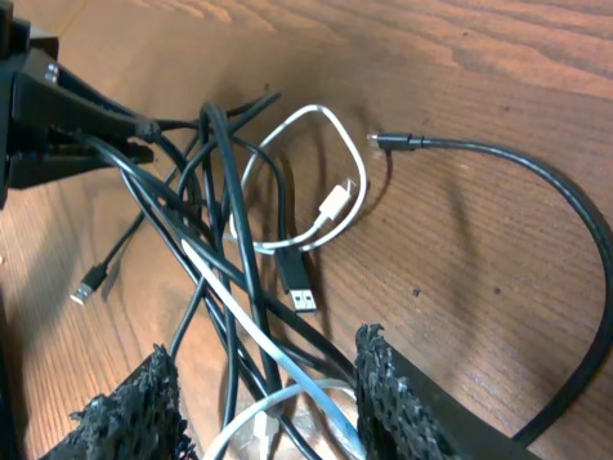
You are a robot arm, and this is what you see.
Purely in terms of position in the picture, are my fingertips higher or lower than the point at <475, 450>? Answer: Higher.
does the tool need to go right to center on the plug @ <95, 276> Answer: No.
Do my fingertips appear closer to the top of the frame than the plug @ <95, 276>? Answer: No.
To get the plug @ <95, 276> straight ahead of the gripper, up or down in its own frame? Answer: down
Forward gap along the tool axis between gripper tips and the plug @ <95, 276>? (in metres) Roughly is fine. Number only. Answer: 0.21
